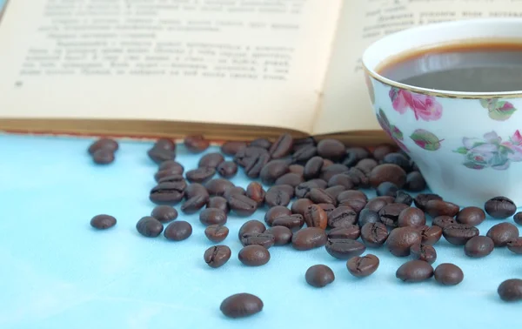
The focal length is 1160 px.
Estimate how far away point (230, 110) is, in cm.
39.9
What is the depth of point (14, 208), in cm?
36.2
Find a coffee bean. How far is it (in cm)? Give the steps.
Pixel: (241, 305)
Edges: (219, 308), (262, 303)
Size in the image = sqrt((262 - 219)**2 + (308 - 303)**2) = 43 px
Physical size ~ 1.1 cm
Distance = focal length * physical size / size in the image = 1160 * 1.1 / 43 = 29.7 cm
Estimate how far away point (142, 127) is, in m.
0.410
